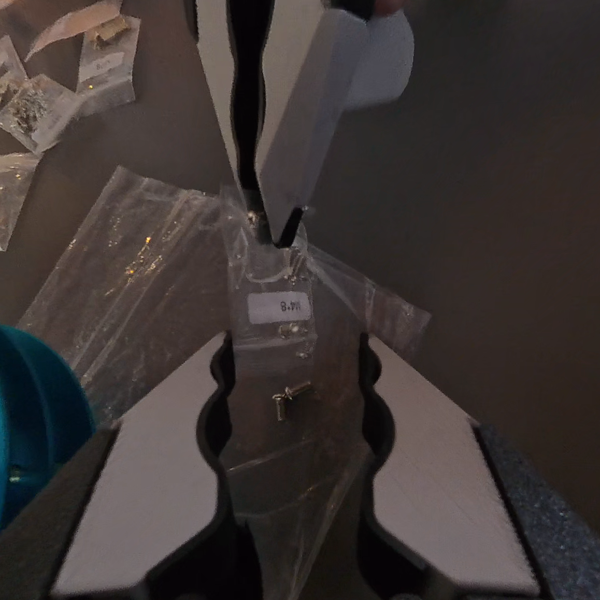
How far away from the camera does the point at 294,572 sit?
0.127 metres

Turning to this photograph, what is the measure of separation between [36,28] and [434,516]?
0.357 m

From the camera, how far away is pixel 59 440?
0.363 feet

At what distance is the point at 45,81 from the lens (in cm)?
27.0

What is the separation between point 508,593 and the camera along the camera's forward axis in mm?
54

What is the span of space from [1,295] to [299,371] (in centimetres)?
16.5

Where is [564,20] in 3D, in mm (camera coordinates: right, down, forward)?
(106, -106, 190)

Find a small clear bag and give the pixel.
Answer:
(290,445)

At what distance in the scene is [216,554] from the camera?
0.209 ft

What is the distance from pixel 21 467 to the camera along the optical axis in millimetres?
94

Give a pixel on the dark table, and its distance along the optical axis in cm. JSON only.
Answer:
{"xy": [586, 256], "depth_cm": 14.8}

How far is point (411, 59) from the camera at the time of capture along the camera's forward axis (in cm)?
16.0

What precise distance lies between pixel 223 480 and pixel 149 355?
116 millimetres

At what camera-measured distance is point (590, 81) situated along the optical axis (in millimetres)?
176

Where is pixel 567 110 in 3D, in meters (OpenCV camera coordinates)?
(0.101, -0.067, 0.174)
